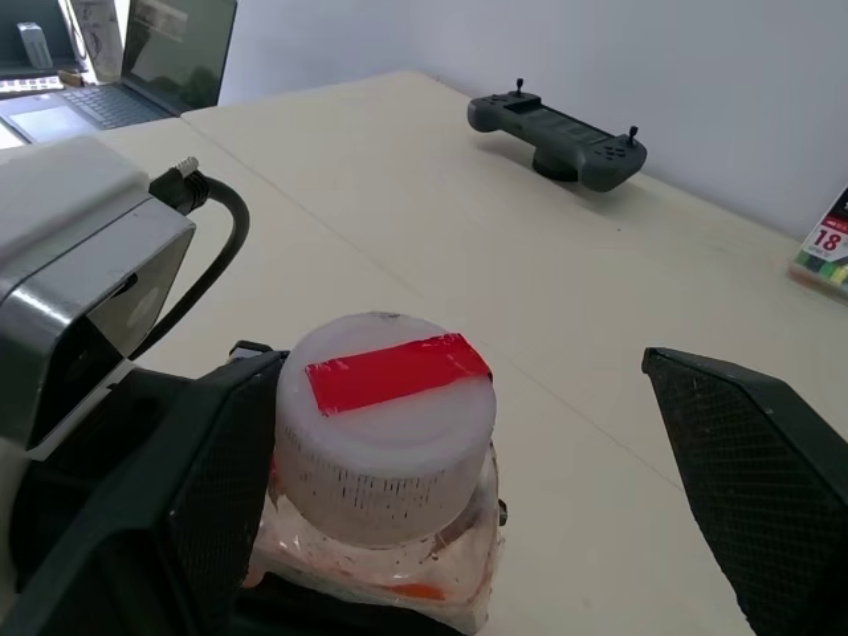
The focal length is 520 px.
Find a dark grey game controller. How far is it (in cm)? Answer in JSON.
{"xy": [575, 151], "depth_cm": 53.3}
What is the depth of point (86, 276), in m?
0.09
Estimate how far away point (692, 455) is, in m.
0.09
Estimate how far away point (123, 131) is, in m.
0.60
